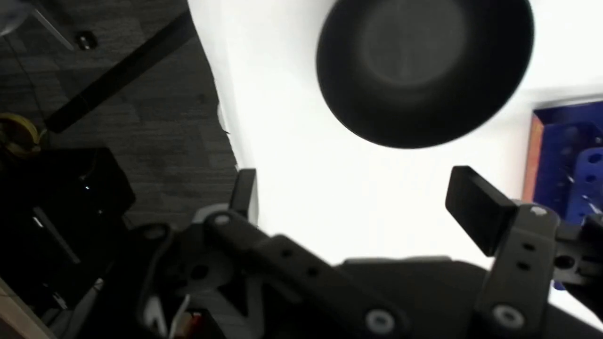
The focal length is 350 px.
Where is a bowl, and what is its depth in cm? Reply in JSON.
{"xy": [414, 112], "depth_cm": 34.7}
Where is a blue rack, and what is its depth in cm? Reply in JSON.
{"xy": [558, 160], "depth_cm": 33.2}
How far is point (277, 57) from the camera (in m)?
0.362
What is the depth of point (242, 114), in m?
0.411
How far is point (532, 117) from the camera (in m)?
0.347
